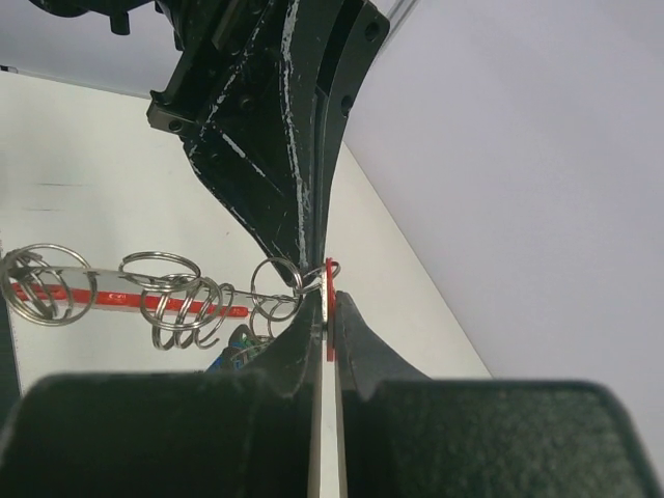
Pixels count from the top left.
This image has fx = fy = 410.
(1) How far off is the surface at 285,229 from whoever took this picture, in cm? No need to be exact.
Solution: 17 centimeters
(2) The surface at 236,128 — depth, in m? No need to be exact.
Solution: 0.18 meters
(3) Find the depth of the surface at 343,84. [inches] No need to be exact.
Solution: 7 inches
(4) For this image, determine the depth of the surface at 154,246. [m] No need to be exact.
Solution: 0.52 meters
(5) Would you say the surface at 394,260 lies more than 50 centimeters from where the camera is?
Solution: yes
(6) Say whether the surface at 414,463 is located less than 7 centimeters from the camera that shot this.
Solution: yes
